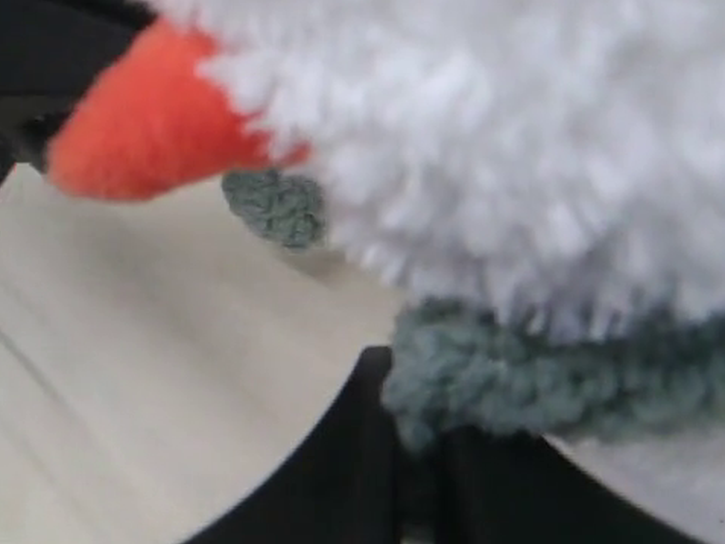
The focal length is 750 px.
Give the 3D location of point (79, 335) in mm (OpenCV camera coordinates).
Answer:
(-111, 24, 303)

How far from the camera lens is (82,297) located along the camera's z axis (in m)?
0.310

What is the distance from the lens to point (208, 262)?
285 millimetres

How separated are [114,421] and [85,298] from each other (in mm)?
57

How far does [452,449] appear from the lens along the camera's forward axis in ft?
0.279

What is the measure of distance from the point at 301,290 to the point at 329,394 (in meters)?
0.039

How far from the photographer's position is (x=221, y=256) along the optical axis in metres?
0.283

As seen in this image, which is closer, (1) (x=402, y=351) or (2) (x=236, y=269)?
(1) (x=402, y=351)

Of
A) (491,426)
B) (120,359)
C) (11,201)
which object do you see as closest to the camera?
(491,426)

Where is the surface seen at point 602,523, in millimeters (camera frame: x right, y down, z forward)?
(21, 22, 67)

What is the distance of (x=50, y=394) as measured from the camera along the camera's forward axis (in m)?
0.299

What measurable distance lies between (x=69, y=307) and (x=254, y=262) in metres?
0.089

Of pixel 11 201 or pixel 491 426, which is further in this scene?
pixel 11 201

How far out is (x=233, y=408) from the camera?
25.7 centimetres

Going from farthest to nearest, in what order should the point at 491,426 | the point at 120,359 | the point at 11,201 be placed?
the point at 11,201 > the point at 120,359 > the point at 491,426

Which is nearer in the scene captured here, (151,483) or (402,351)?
(402,351)

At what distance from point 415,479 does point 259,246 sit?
7.63 inches

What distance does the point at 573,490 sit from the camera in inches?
2.91

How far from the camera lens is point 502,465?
8.0 centimetres

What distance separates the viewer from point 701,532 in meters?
0.182

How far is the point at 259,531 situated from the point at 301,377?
181 mm

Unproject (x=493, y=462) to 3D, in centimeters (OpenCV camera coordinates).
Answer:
(1.4, 2.0, 8.0)

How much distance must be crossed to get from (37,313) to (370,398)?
0.856 ft
